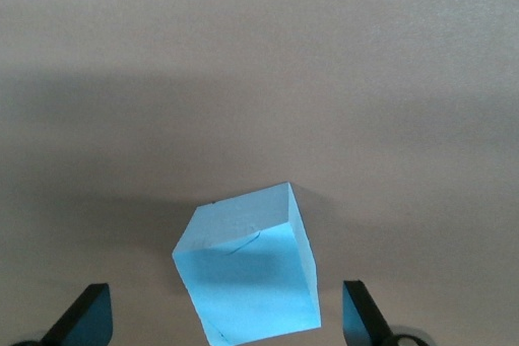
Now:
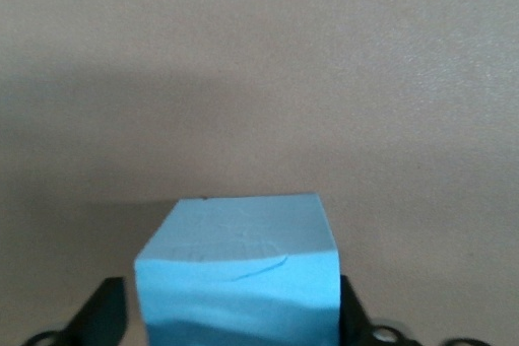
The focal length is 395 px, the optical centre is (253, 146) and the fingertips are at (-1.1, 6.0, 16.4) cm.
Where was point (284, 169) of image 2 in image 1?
[274, 165]
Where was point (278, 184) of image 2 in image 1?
[268, 179]
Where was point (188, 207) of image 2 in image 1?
[202, 211]
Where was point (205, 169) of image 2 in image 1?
[208, 174]
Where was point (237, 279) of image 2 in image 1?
[232, 252]
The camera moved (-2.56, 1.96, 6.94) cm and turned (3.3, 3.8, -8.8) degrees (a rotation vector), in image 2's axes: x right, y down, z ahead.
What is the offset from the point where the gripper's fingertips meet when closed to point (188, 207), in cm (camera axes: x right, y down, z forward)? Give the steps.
In image 1: (202, 211)
Lens distortion: small
Without the rotation = (202, 211) rotated by (-3.3, -3.8, 8.8) degrees = (163, 225)
Shift in x = 163 - 188 = -25 px
Pixels from centre = 163 - 253 = -90 px
Depth = (focal length * move right - pixels from centre * move ahead) / shift = (395 * (-2.56) - (-90) * 6.94) / (-25) = (-1011.2 - (-624.6)) / (-25) = -386.6 / (-25) = 15.5 cm
Right of the camera = (x - centre x) * depth / focal length = (188 - 253) * 15.5 / 395 = -2.6 cm
Down from the camera = (y - centre y) * depth / focal length = (207 - 146) * 15.5 / 395 = 2.4 cm
Offset = (right, down, depth) - fingertips = (-2.6, 2.4, 15.5) - (-1.1, 6.0, 16.4) = (-1.5, -3.6, -0.9) cm
Would closing now pinch that exact spot? no
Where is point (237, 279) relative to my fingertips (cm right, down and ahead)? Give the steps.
In image 1: (232, 252)
Lens distortion: small
Without the rotation = (232, 252) rotated by (-3.3, -3.8, 8.8) degrees = (187, 271)
Shift in x = 187 - 237 = -50 px
Pixels from centre = 187 - 253 = -66 px
Depth = (focal length * move right - pixels from centre * move ahead) / shift = (395 * (-2.56) - (-66) * 6.94) / (-50) = (-1011.2 - (-458.04)) / (-50) = -553.16 / (-50) = 11.1 cm
Right of the camera = (x - centre x) * depth / focal length = (237 - 253) * 11.1 / 395 = -0.4 cm
Down from the camera = (y - centre y) * depth / focal length = (279 - 146) * 11.1 / 395 = 3.7 cm
Offset = (right, down, depth) - fingertips = (-0.4, 3.7, 11.1) - (-1.1, 6.0, 16.4) = (0.7, -2.3, -5.3) cm
Would closing now pinch that exact spot? no
